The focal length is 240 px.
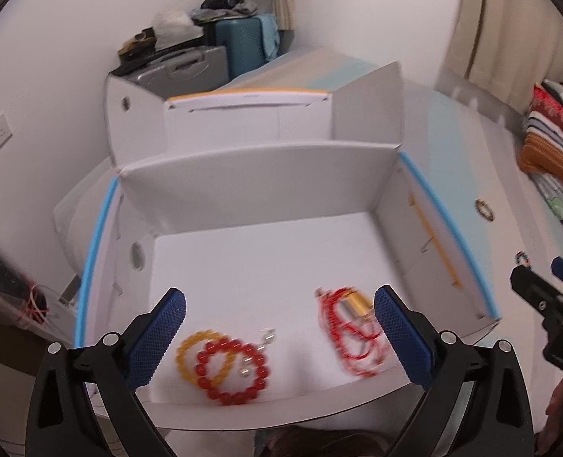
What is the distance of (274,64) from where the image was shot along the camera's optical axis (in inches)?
32.22

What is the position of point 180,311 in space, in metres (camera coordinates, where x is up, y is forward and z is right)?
(-0.040, 0.101, -0.049)

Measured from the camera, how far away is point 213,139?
16.55 inches

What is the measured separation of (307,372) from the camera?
20.9 cm

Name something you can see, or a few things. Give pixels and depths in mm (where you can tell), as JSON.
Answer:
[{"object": "red bead bracelet", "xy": [234, 392]}, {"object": "yellow bead bracelet", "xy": [183, 354]}, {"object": "red bead necklace", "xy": [348, 331]}, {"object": "white cardboard box", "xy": [265, 174], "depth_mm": 257}]

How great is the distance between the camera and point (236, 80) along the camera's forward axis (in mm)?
746

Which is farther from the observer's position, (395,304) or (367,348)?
(367,348)

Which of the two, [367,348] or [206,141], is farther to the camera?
[206,141]

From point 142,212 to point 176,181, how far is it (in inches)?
2.74

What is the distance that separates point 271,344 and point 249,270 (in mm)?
93

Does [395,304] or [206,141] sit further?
[206,141]

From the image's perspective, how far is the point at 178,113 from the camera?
0.386m

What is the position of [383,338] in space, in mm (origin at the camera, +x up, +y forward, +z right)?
(-125, 227, 115)

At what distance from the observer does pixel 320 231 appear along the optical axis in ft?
1.044

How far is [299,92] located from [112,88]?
0.350 m

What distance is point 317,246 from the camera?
30.4cm

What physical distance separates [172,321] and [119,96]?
272mm

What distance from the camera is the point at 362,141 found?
34.9cm
